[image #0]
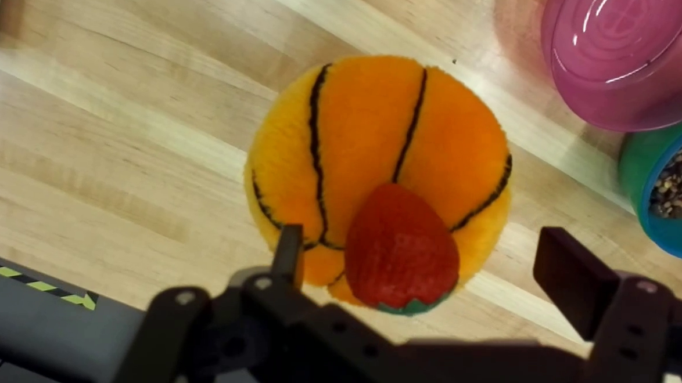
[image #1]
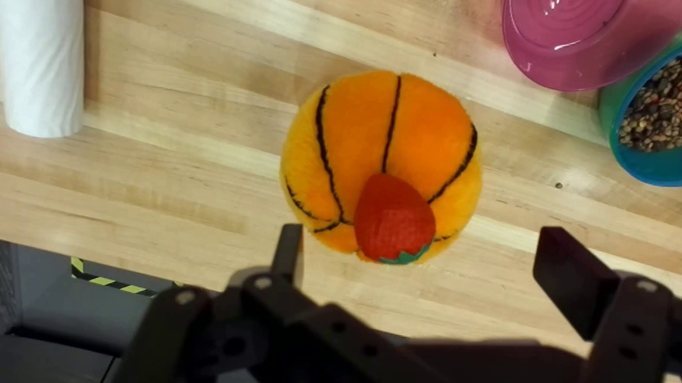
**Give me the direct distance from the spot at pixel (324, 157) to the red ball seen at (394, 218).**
~60 mm.

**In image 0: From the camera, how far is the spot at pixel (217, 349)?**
~110 mm.

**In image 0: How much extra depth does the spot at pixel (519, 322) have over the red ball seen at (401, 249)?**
~256 mm.

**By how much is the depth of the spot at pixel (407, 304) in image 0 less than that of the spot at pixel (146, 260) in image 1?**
328 mm.

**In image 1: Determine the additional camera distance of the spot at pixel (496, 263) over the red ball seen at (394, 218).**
~247 mm.

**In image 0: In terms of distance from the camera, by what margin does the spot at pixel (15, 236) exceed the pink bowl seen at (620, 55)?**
~90 mm.

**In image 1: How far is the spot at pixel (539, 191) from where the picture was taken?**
~407 mm.

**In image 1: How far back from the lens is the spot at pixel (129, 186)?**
~419 mm.

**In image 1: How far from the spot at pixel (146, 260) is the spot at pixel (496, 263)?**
~387 mm.

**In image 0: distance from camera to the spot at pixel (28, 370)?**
~1920 mm.

